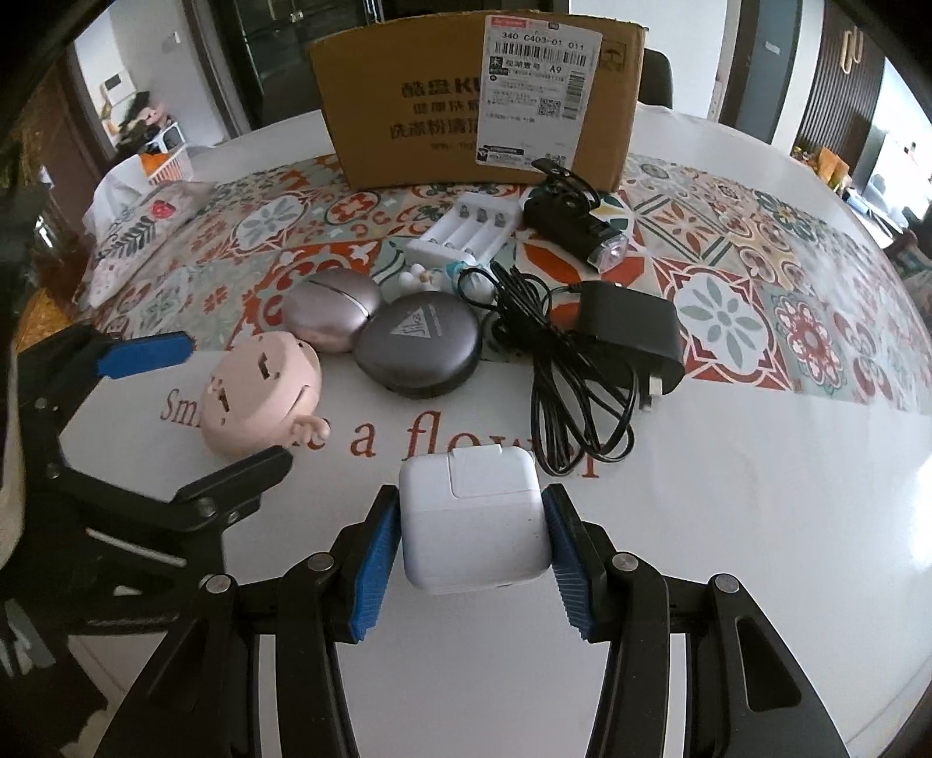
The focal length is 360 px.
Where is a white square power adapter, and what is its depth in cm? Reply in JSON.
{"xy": [473, 522], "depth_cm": 10.0}
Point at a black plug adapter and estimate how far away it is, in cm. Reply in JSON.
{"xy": [626, 327], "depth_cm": 14.7}
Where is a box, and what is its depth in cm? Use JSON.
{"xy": [386, 106], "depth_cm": 19.0}
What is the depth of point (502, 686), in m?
0.112
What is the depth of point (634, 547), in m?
0.133
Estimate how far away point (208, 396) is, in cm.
14.3
